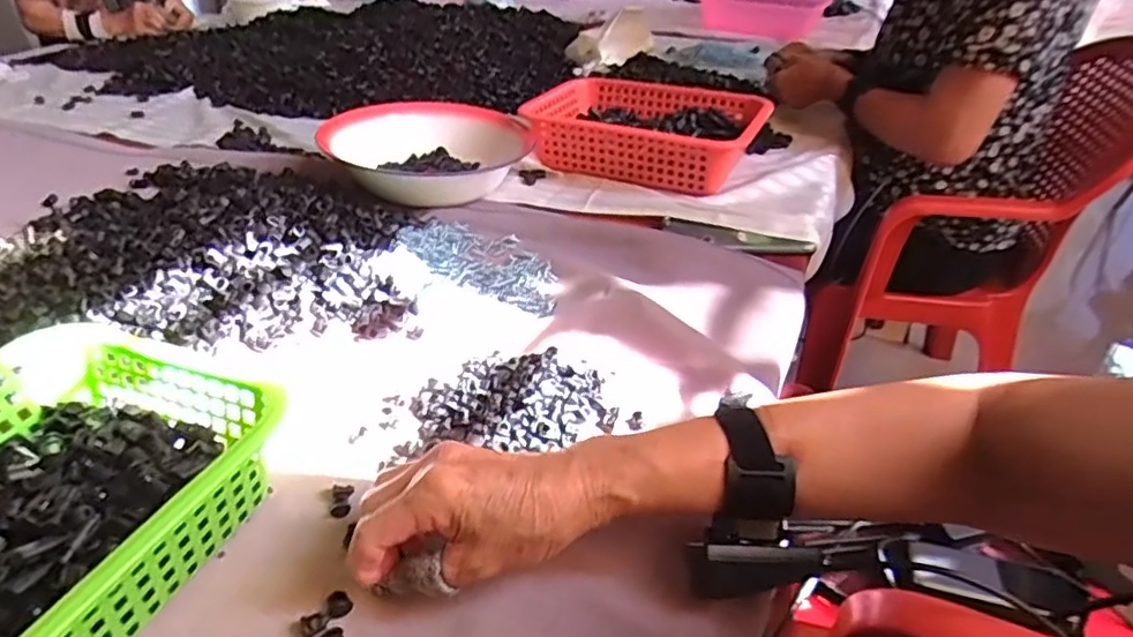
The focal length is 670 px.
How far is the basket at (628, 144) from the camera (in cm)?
93.4
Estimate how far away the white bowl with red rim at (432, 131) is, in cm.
85.9
